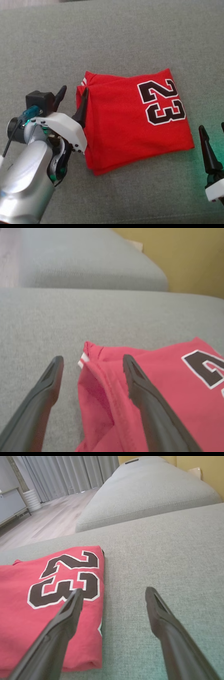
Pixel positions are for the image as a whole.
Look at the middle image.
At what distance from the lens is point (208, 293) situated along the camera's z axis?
2.223 feet

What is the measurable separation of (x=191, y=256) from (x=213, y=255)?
8.0 centimetres

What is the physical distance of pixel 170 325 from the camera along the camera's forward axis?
0.938 feet

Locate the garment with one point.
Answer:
[173, 402]

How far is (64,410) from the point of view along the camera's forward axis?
0.132m

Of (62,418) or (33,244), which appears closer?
(62,418)

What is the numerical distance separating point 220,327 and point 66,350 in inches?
13.14

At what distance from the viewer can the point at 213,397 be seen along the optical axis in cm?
15.1

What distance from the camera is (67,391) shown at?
0.475ft

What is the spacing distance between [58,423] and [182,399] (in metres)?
0.111

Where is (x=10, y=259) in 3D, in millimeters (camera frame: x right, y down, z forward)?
(-776, -621, 1077)

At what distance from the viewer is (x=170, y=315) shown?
0.318 meters

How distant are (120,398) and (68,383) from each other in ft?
0.222

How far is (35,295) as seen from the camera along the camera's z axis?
252 mm

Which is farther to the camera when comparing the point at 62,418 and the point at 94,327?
the point at 94,327

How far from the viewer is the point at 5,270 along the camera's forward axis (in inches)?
37.69

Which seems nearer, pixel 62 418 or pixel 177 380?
pixel 62 418

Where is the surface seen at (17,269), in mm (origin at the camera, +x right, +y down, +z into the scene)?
(-669, -502, 1003)
